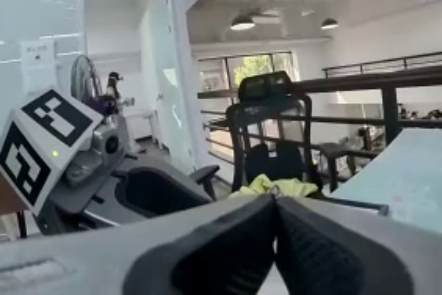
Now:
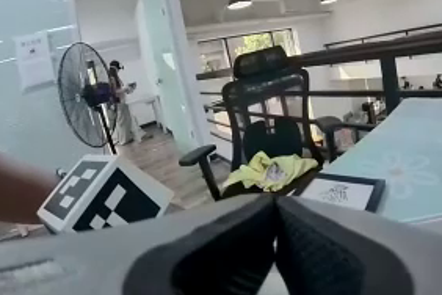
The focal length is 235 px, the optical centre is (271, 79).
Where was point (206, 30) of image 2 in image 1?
[207, 48]
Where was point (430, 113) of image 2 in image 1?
[428, 143]
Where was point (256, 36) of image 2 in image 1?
[255, 57]
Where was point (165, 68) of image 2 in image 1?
[165, 83]
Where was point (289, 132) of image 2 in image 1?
[290, 156]
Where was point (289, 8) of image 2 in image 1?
[290, 32]
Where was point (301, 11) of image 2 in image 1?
[302, 35]
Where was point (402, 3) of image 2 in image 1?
[401, 32]
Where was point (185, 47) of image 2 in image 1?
[189, 65]
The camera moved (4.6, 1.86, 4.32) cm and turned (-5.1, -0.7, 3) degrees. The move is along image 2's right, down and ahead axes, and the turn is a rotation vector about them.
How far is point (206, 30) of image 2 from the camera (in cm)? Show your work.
Match in image 1: (207, 48)
Lens distortion: small
Without the rotation = (207, 48) rotated by (5.1, 0.7, -3) degrees = (207, 30)
Parallax in x = 207 - 206 = 1 px, too small to triangulate
Depth ≈ 517.5 cm
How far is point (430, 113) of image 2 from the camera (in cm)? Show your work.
Match in image 1: (428, 143)
Lens distortion: too large to triangulate
Depth ≈ 64.8 cm
